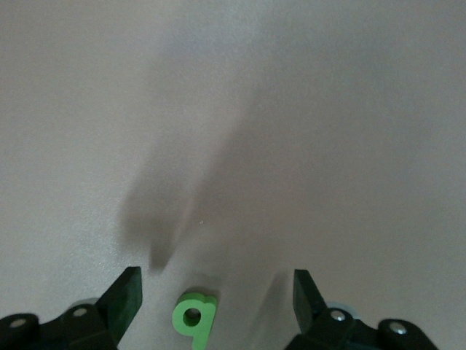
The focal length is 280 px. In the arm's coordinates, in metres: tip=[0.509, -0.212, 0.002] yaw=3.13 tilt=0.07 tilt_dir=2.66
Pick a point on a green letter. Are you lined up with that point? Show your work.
Green letter: at (193, 319)
Going straight down, the gripper lands at: (217, 278)
Gap right in the picture ≈ -0.016 m
Gap up in the picture ≈ -0.024 m
Picture right, in the arm's axes = (cos(yaw), sin(yaw)) = (cos(3.13), sin(3.13)) = (-1.000, 0.012)
Picture up, in the arm's axes = (-sin(yaw), cos(yaw)) = (-0.012, -1.000)
Move = gap right × picture right + gap up × picture up = -0.016 × (-1.000, 0.012) + (-0.024) × (-0.012, -1.000) = (0.016, 0.024) m
Target = tip + move = (0.509, -0.212) + (0.016, 0.024) = (0.525, -0.188) m
Length of the move = √(0.016² + 0.024²) = 0.029 m
Lined up (within 0.02 m)? 0.029 ≥ 0.02, so no
